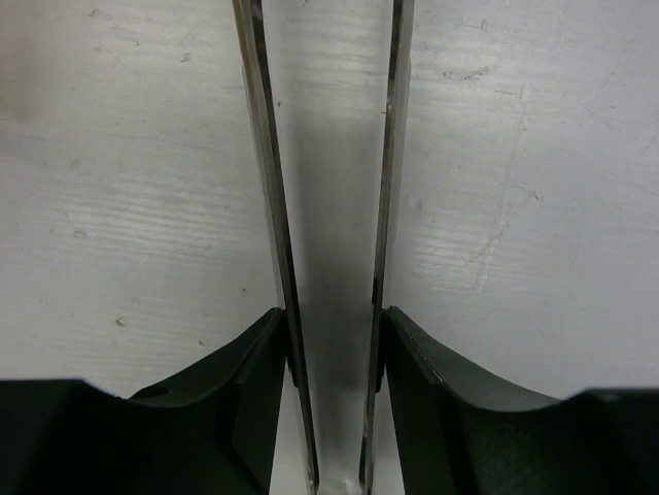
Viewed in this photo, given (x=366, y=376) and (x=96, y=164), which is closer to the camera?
(x=96, y=164)

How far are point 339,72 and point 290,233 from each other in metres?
0.055

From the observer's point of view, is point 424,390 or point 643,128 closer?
point 424,390

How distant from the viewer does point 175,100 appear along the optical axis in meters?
0.131

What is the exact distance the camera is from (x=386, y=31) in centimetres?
12.5

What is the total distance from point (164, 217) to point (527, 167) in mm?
126

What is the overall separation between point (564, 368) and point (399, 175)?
10.0 cm

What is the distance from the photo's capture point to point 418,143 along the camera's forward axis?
5.26 inches

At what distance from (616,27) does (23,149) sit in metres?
0.196

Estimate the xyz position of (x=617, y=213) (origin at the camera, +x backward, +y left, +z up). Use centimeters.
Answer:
(-13.9, -9.7, 1.4)

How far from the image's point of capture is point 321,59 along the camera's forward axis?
0.127 meters

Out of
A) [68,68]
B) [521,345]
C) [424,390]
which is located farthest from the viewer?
[521,345]

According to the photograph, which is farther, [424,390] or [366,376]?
[366,376]

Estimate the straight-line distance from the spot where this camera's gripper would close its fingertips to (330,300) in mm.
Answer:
2

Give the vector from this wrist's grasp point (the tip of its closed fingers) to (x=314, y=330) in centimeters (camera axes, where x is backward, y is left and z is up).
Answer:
(-0.4, 0.7, -1.1)

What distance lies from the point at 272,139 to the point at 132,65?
0.050 metres

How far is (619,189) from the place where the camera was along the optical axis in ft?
0.450

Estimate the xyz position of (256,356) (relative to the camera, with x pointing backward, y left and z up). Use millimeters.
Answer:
(-98, 20, -25)

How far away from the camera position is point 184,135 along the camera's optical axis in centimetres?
13.4

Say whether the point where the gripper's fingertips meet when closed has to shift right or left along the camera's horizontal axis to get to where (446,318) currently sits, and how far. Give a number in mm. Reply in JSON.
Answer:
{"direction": "right", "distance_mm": 42}

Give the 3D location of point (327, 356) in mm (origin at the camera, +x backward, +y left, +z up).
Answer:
(-156, 4, -39)

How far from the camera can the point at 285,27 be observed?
12.4 cm

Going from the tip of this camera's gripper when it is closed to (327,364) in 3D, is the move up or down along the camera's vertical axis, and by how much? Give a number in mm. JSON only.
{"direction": "down", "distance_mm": 25}

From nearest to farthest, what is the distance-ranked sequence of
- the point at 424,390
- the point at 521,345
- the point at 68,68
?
the point at 424,390, the point at 68,68, the point at 521,345

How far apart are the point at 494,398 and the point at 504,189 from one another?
0.086m

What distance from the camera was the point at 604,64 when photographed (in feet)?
0.414

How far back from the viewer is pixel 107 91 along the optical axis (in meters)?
0.130
